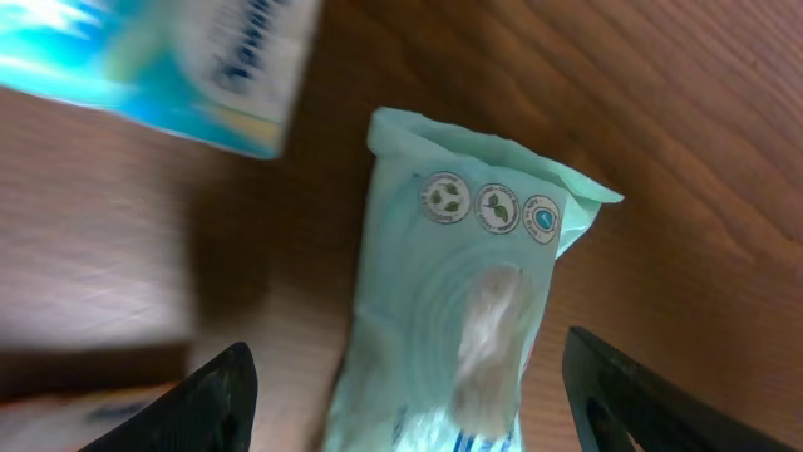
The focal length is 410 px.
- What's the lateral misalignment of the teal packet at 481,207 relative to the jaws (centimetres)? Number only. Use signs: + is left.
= -2.2
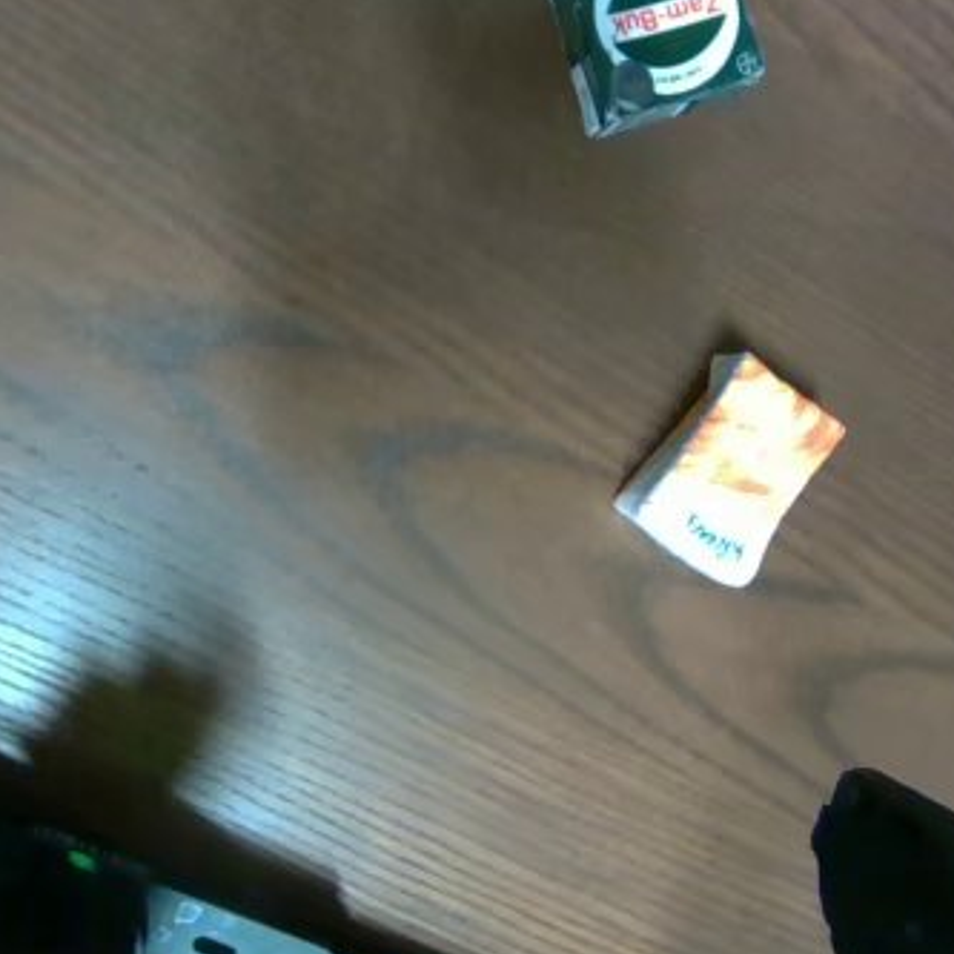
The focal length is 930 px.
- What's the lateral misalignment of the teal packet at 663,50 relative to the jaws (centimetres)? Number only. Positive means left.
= -10.6
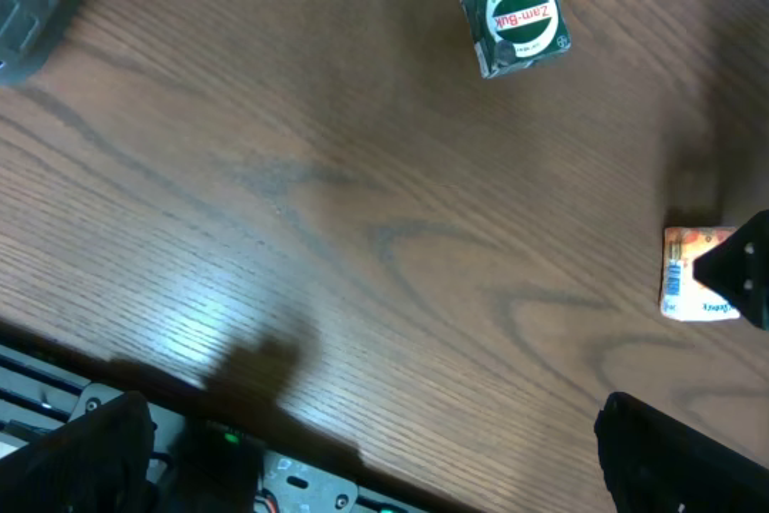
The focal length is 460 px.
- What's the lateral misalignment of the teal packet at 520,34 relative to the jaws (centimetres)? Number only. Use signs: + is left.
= -10.6
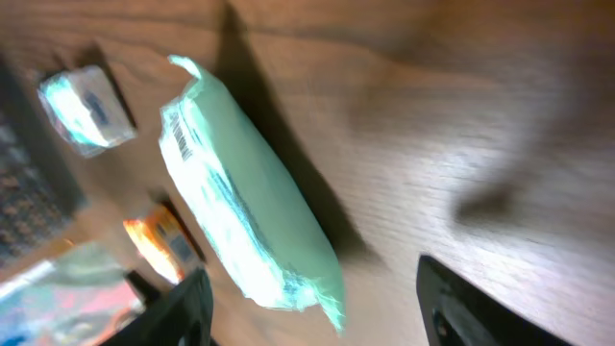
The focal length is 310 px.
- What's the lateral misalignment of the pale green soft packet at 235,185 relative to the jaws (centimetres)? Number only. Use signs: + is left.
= +2.6
